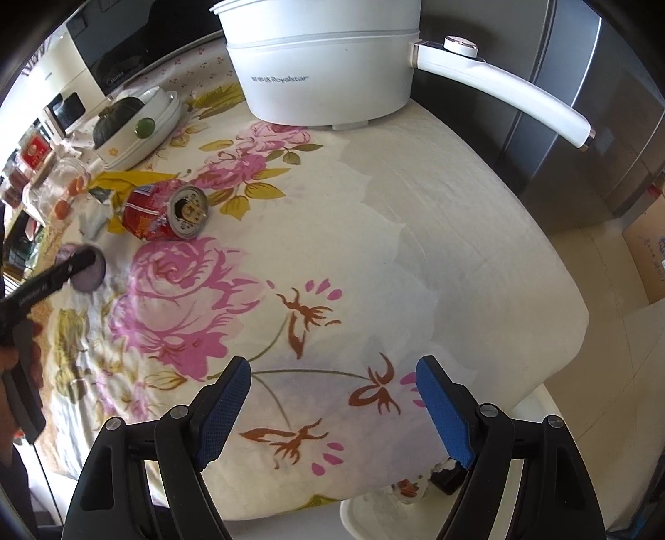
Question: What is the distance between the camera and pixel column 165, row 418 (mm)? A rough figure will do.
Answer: 64 millimeters

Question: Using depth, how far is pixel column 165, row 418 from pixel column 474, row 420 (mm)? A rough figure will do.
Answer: 102 millimeters

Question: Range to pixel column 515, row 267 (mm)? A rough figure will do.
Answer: 168 millimeters

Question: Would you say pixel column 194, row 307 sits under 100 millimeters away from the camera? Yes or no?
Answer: no

